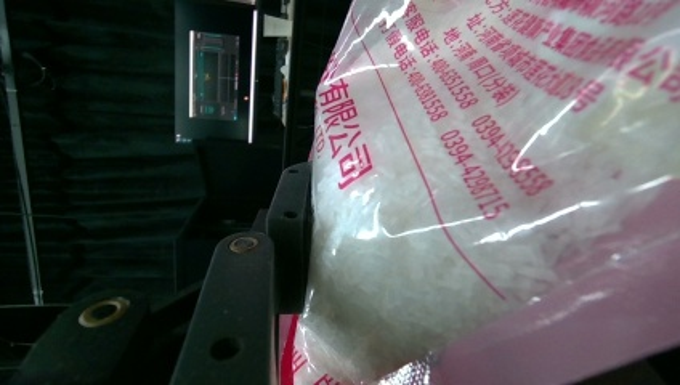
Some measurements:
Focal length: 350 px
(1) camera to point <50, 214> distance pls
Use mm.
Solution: approx. 1939 millimetres
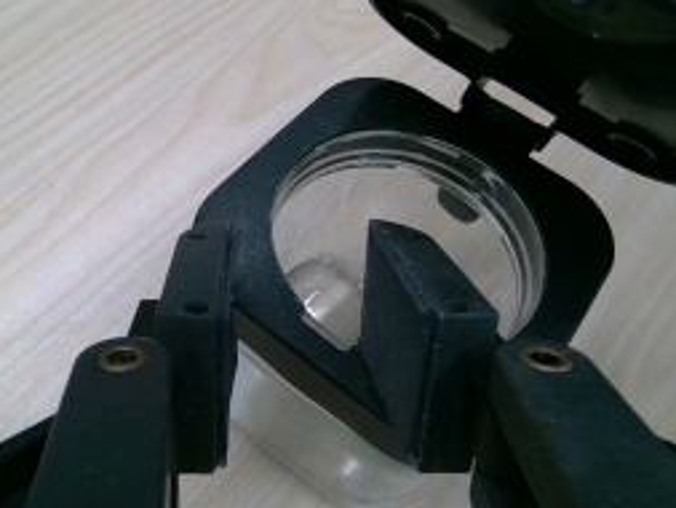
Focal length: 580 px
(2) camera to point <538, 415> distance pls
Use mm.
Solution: approx. 66 millimetres
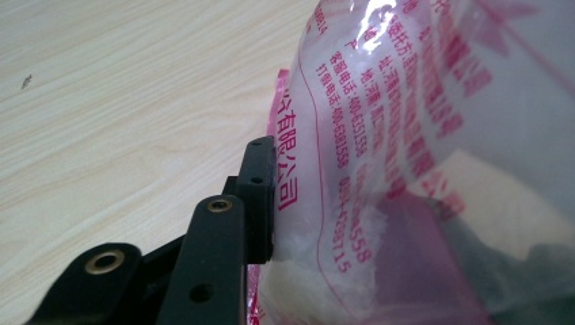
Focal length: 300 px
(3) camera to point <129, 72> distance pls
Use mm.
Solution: approx. 216 millimetres
